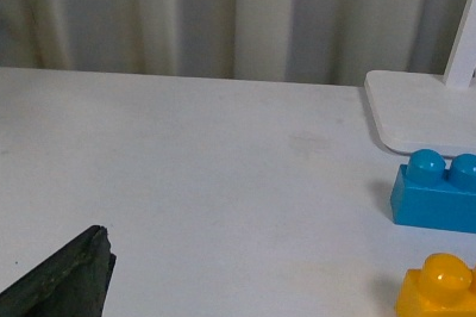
> Tell me how to nudge the arm so it's aiming right at the yellow block.
right 10.3 cm, down 14.5 cm
> left/right distance from the fingertips to the blue brick at x=465, y=199
right 15.1 cm
> From the fingertips, how far forward (along the gripper axis) is the yellow block?
about 11.4 cm
> What's the approach distance from the fingertips to the blue brick at x=465, y=199?
about 22.1 cm
